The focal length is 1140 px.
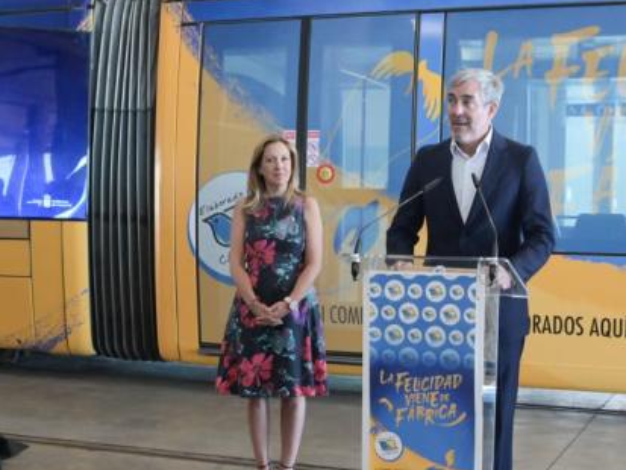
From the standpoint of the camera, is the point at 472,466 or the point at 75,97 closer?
the point at 472,466

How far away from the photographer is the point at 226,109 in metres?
7.54

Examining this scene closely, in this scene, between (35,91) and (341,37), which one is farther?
(341,37)

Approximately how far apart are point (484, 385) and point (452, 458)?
10.3 inches

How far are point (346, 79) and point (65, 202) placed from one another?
238 centimetres

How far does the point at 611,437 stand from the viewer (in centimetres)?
664

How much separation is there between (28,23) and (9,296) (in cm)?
196

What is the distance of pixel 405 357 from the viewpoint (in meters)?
3.84

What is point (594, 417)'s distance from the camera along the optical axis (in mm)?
7222

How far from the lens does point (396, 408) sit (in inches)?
152

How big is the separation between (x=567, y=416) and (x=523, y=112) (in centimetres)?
195

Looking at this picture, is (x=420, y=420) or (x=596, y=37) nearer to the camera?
(x=420, y=420)

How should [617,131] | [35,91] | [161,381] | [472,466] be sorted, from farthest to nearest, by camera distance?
1. [161,381]
2. [617,131]
3. [35,91]
4. [472,466]

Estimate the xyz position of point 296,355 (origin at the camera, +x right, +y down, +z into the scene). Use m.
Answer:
(-0.07, 0.53, 5.02)

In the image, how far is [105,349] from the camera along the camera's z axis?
7960mm

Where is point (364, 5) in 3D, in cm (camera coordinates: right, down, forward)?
(33, -146, 719)

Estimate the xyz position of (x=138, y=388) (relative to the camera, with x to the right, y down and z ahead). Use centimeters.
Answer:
(-123, 108, 807)

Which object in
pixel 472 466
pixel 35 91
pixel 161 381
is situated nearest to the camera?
pixel 472 466

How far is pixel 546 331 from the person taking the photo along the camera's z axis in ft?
22.4

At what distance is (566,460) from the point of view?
6065 millimetres

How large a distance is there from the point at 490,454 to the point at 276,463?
174 cm

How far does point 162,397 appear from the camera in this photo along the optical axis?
772cm

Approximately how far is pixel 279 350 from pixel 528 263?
1.34 meters
